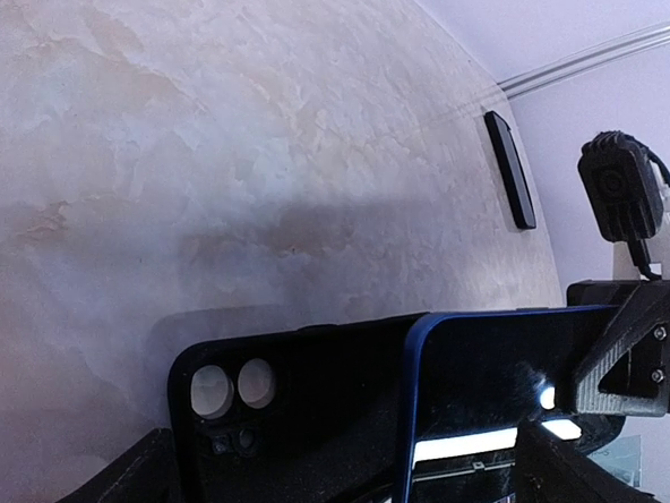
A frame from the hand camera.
- Looking at this photo, what's the depth of the case at (306, 424), in cm? Tell me briefly.
- Its depth is about 13.3 cm.
- Taking depth into account, what's the distance between the point at (49, 261) and the case at (306, 424), in cm? Tell me briefly.
- It comes to 9.9 cm.
- Distance of the phone at (487, 367) from the lens, in cm? Tell me briefly.
- I'd estimate 11.3 cm.
- So how far away from us is the point at (564, 330) in this picture, in cm? Tell me briefly.
- 13.2 cm.
- Any idea how far the point at (386, 411) is from the phone at (487, 367), in cm? Tell me briefly.
- roughly 7.0 cm
- At what distance from the camera does the point at (501, 195) appear, in cm? Tell me briefly.
- About 41.5 cm from the camera.
- the point at (388, 296) vs the point at (168, 156), which is further away
Tell me briefly.
- The point at (388, 296) is deeper.
